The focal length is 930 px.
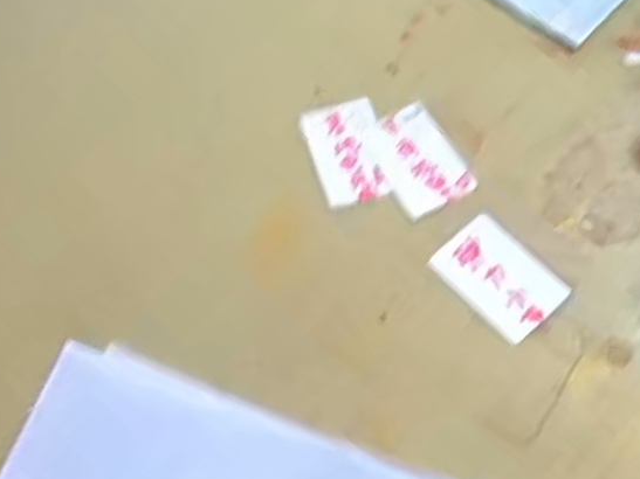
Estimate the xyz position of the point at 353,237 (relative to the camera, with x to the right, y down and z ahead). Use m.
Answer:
(0.026, -0.001, 0.721)

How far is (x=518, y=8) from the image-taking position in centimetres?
80.3

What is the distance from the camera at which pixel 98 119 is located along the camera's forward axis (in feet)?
2.619

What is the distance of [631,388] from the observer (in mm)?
658

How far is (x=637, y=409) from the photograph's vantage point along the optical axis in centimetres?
65.3

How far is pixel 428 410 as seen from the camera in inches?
25.96

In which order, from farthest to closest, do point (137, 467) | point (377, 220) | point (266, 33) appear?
point (266, 33)
point (377, 220)
point (137, 467)

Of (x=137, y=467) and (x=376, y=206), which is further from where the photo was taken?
(x=376, y=206)

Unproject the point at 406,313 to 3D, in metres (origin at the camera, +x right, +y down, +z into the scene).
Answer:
(0.064, 0.055, 0.688)

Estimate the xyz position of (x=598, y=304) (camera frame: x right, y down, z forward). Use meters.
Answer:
(0.205, 0.048, 0.683)

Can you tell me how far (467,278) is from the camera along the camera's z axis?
69.5 centimetres

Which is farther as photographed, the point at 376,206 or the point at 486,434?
the point at 376,206

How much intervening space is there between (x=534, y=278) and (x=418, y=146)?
0.143m

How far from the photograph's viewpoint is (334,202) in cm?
73.3

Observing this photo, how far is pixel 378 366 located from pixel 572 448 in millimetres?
146

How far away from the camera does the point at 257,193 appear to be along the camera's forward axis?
765mm

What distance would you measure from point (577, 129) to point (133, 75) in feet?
1.241

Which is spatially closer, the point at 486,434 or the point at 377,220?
the point at 486,434

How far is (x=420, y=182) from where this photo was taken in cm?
73.2

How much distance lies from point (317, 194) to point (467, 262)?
0.133 m

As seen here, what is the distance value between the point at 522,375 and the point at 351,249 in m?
0.159

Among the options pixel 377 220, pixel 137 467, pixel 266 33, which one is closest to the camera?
pixel 137 467

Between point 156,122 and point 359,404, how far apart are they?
314 millimetres
